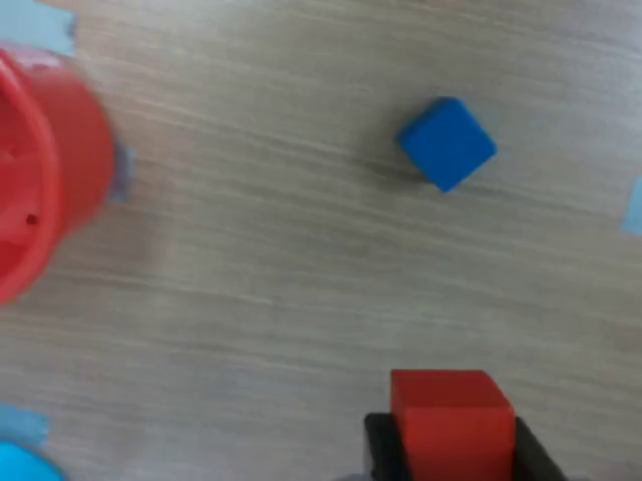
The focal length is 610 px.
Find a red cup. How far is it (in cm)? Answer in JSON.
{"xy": [56, 142], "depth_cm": 18.1}
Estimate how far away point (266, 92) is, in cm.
24.5
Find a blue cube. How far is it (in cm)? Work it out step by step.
Location: (446, 144)
Edges: (417, 167), (474, 120)
Size in pixels = sqrt((474 - 417)^2 + (167 - 120)^2) = 74 px
Real size: about 2.6 cm
Depth = focal length * real size / size in pixels = 610 * 2.6 / 74 = 21.4 cm
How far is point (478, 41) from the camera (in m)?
0.239
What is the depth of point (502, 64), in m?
0.242
